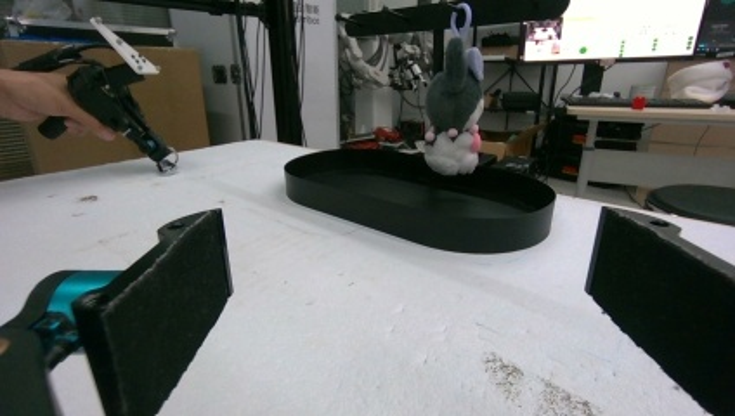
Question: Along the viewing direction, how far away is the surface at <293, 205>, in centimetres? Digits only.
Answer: 39.4

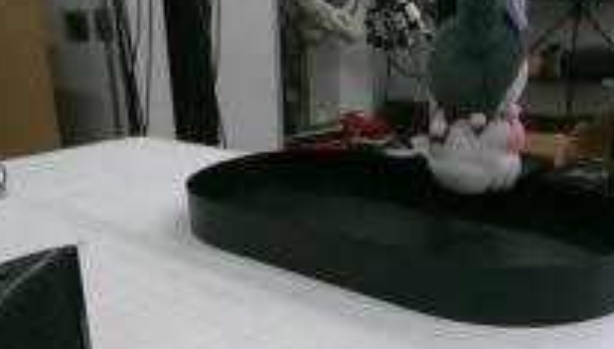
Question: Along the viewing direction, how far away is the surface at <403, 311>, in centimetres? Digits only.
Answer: 30.0

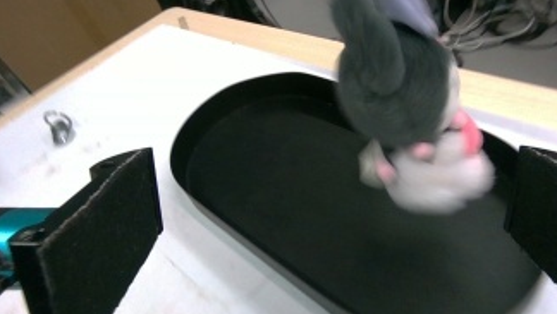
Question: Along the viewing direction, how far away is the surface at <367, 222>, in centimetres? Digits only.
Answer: 25.9

